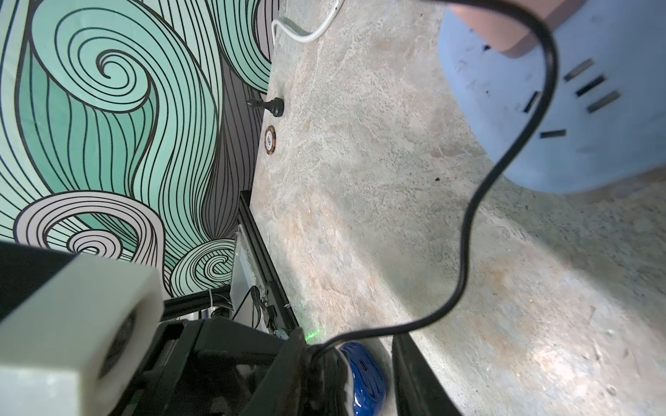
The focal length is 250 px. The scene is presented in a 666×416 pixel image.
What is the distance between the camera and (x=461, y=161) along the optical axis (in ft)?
0.442

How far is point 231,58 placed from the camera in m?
0.372

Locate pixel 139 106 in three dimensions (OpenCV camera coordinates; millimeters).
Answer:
(-272, -134, 358)

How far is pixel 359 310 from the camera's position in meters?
0.215

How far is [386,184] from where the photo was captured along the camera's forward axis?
0.181m

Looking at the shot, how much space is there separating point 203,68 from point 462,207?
393 millimetres

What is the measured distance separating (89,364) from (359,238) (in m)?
0.171

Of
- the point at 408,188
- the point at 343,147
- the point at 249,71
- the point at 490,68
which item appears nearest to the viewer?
the point at 490,68

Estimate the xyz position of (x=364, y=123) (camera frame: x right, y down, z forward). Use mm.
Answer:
(26, -64, 199)

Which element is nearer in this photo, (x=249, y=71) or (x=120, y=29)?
(x=120, y=29)

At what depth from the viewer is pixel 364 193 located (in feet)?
0.662

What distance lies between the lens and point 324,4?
23.9cm

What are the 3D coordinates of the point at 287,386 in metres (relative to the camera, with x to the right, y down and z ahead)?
(-0.013, 0.047, 0.073)

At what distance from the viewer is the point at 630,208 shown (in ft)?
0.280

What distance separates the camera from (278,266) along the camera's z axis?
36.4 cm

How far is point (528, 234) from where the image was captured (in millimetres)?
112

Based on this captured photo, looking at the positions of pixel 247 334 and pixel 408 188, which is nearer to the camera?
pixel 247 334

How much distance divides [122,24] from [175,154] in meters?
0.165

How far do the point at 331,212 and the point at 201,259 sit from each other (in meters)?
0.428

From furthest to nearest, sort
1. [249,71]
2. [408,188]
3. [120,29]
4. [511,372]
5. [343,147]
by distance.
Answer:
[249,71], [120,29], [343,147], [408,188], [511,372]

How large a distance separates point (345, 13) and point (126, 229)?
474 mm

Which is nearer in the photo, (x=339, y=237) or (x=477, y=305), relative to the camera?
(x=477, y=305)

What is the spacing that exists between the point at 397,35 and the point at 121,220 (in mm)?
498
